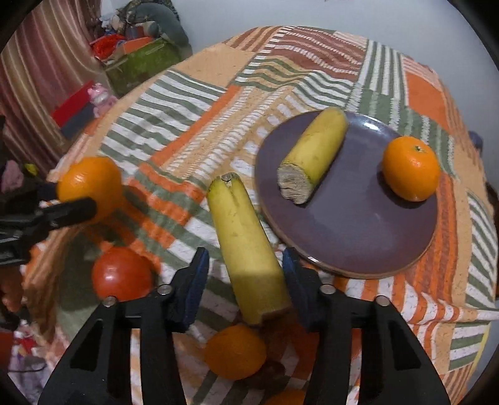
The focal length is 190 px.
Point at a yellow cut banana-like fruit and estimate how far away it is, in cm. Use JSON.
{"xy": [253, 269], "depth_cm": 11.3}
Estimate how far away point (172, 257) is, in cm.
14.0
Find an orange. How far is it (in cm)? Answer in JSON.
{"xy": [236, 352], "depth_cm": 8.3}
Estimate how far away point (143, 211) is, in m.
0.181
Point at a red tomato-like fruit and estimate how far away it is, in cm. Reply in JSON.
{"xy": [120, 273], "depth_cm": 10.8}
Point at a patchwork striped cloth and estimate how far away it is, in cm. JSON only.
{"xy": [201, 122], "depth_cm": 25.1}
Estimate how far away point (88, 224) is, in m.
0.117
